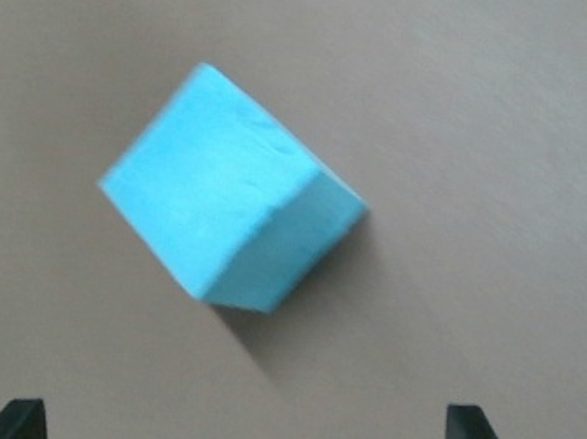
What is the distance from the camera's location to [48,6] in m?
0.362

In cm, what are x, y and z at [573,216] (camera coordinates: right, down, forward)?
(10.0, -0.1, 24.0)

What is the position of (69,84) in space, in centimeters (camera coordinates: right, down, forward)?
(-11.6, -7.0, 34.5)

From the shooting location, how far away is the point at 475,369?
0.243m

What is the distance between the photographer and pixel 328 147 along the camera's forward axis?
28.3cm

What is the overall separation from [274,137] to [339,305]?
7.8 centimetres

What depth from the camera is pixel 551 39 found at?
0.837ft

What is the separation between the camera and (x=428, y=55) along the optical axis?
0.897 feet

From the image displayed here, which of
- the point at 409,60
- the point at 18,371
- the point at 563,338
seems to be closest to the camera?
the point at 563,338

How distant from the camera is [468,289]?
25.0 cm

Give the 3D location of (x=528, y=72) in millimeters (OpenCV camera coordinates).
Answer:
(90, -57, 257)

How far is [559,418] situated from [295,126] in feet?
0.495

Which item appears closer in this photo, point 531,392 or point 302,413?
point 531,392

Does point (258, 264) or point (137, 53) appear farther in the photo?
point (137, 53)

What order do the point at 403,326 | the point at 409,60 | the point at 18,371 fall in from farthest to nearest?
the point at 18,371 → the point at 409,60 → the point at 403,326

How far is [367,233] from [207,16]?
0.441 ft

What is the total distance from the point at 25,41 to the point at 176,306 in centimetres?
17.9

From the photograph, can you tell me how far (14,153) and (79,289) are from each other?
0.088 meters

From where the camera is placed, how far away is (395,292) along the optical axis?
0.260 metres

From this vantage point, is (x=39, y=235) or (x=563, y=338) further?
(x=39, y=235)

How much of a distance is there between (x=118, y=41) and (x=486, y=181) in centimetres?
19.7

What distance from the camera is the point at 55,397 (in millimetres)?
310

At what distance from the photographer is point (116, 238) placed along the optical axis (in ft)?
1.032
